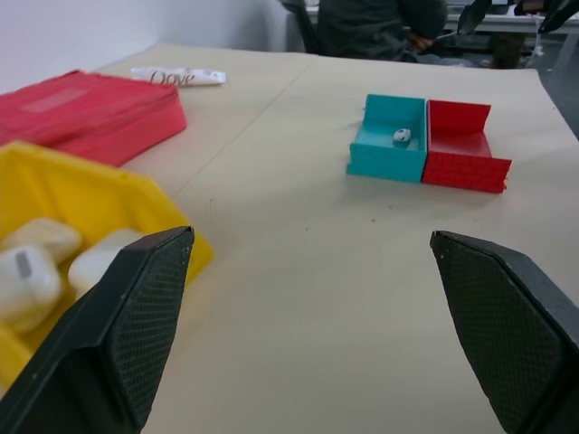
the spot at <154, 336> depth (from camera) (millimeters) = 73
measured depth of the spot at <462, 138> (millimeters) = 448
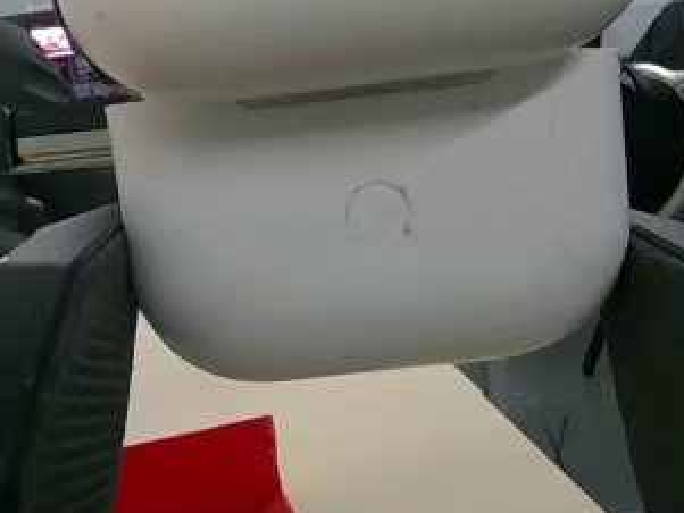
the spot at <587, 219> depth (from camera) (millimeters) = 88
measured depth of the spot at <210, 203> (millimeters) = 86
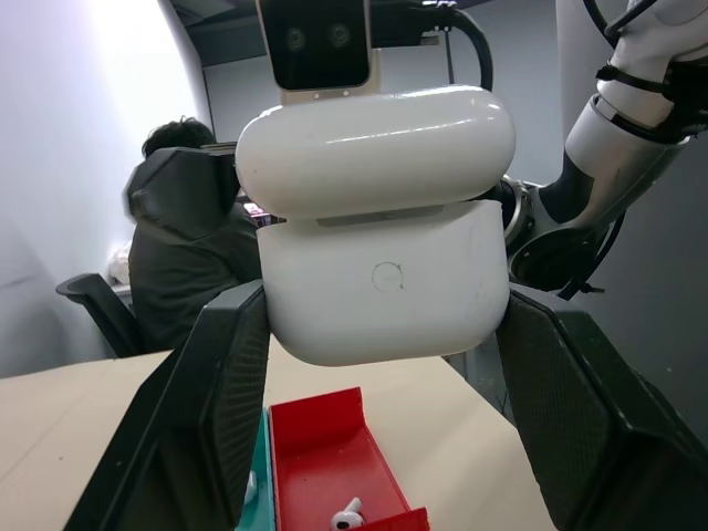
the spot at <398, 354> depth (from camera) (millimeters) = 91
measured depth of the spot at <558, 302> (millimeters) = 81
